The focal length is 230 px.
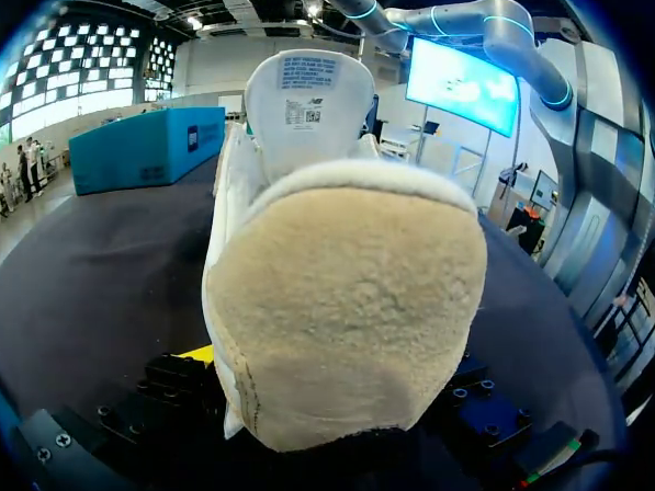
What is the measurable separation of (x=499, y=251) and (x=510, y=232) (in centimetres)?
217.7

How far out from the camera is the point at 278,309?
45mm

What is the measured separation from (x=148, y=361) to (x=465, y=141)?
3.809 meters

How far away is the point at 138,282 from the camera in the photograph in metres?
0.144

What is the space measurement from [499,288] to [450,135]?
3801 millimetres

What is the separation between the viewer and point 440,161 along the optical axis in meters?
3.266

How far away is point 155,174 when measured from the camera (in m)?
0.315

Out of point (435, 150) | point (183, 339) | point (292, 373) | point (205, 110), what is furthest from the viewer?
point (435, 150)

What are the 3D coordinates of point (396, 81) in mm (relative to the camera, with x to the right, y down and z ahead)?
(1579, -3682, 4082)

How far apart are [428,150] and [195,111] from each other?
384.9 centimetres

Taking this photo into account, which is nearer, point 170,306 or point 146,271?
point 170,306

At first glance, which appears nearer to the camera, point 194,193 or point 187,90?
point 194,193

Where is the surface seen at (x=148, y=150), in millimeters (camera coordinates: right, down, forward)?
(-306, -170, 288)

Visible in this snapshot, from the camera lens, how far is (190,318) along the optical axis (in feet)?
0.428

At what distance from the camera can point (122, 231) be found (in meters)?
0.198

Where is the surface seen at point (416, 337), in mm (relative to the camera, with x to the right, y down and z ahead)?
(20, 21, 47)

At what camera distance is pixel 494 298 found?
19.5 centimetres

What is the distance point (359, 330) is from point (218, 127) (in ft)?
2.242

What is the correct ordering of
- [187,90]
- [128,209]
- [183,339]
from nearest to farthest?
1. [183,339]
2. [128,209]
3. [187,90]

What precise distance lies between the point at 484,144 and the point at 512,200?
93.7 cm

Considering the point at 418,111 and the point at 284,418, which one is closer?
the point at 284,418

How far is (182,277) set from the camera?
0.527 feet

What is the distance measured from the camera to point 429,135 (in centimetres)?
319.5
